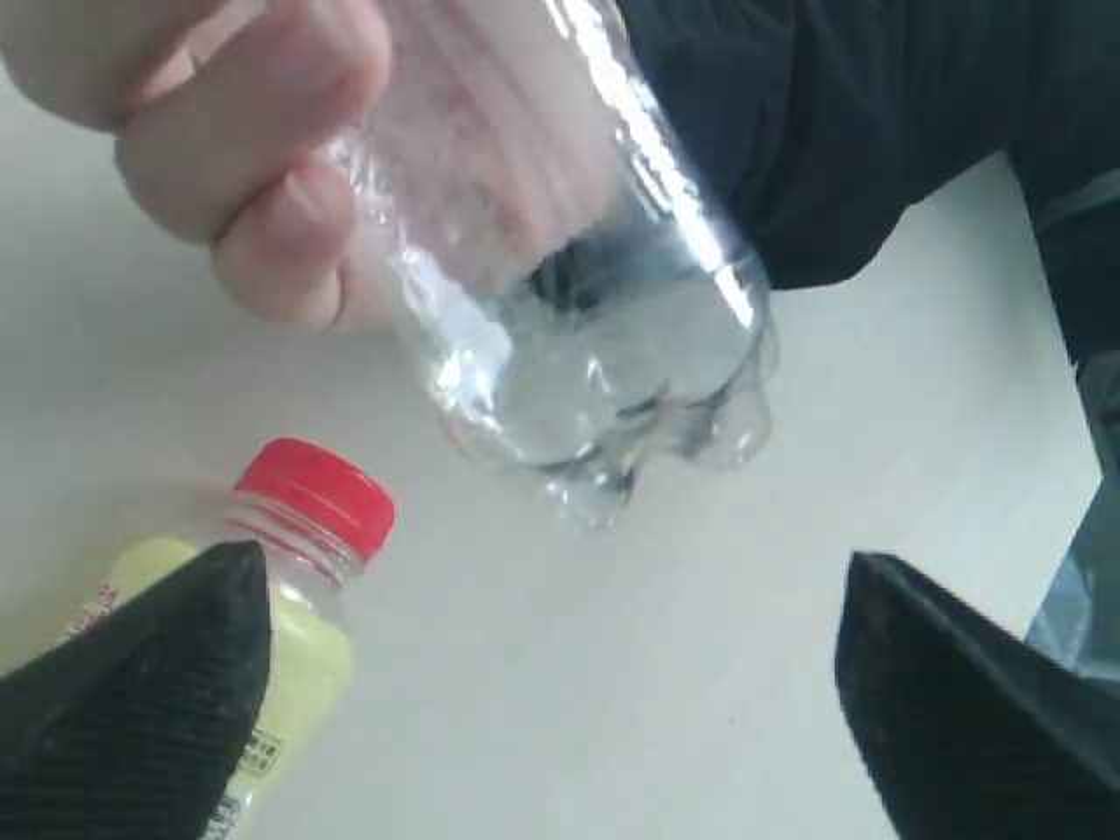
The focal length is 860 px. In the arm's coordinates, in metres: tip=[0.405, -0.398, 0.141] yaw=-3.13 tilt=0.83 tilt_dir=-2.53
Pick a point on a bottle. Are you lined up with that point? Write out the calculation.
Bottle: at (321, 517)
Going straight down, the gripper lands at: (171, 528)
Offset right in the image: about 0.022 m
Offset up in the image: about 0.004 m
Image right, in the arm's axes = (cos(yaw), sin(yaw)) = (cos(-3.13), sin(-3.13)) = (-1.000, -0.012)
Image up, in the arm's axes = (-sin(yaw), cos(yaw)) = (0.012, -1.000)
Move = offset right * image right + offset up * image up = 0.022 * (-1.000, -0.012) + 0.004 * (0.012, -1.000) = (-0.022, -0.004) m
New position = tip + move = (0.405, -0.398) + (-0.022, -0.004) = (0.383, -0.402) m
Length of the move = sqrt((-0.022)^2 + (-0.004)^2) = 0.022 m
Lined up (within 0.02 m)? 0.022 >= 0.02, so no
